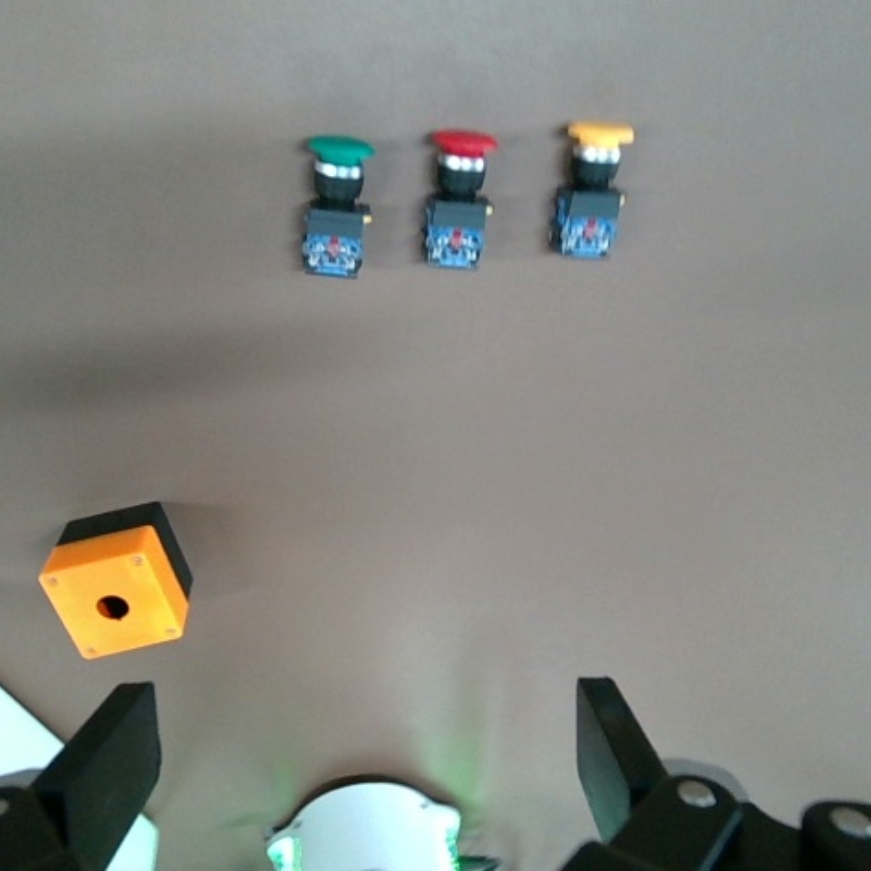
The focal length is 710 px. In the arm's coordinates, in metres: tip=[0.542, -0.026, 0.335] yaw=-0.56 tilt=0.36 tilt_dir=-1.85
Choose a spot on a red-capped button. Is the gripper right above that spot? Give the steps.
Red-capped button: at (465, 144)
Where the gripper would land: (337, 293)
Offset right in the image ≈ 0.076 m
Offset up in the image ≈ 0.093 m
Image right, in the arm's axes = (cos(yaw), sin(yaw)) = (cos(-0.56), sin(-0.56)) = (0.847, -0.531)
Image up, in the arm's axes = (-sin(yaw), cos(yaw)) = (0.531, 0.847)
Move = offset right * image right + offset up * image up = 0.076 * (0.847, -0.531) + 0.093 * (0.531, 0.847) = (0.114, 0.038) m
Target = tip + move = (0.542, -0.026) + (0.114, 0.038) = (0.656, 0.012) m
Length of the move = sqrt(0.114^2 + 0.038^2) = 0.120 m
Lined up (within 0.02 m)? 0.120 >= 0.02, so no
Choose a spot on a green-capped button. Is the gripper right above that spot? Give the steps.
Green-capped button: at (333, 149)
Where the gripper would land: (337, 293)
Offset right in the image ≈ 0.001 m
Offset up in the image ≈ 0.090 m
Image right, in the arm's axes = (cos(yaw), sin(yaw)) = (cos(-0.56), sin(-0.56)) = (0.847, -0.531)
Image up, in the arm's axes = (-sin(yaw), cos(yaw)) = (0.531, 0.847)
Move = offset right * image right + offset up * image up = 0.001 * (0.847, -0.531) + 0.090 * (0.531, 0.847) = (0.049, 0.076) m
Target = tip + move = (0.542, -0.026) + (0.049, 0.076) = (0.591, 0.050) m
Length of the move = sqrt(0.049^2 + 0.076^2) = 0.090 m
Lined up (within 0.02 m)? 0.090 >= 0.02, so no
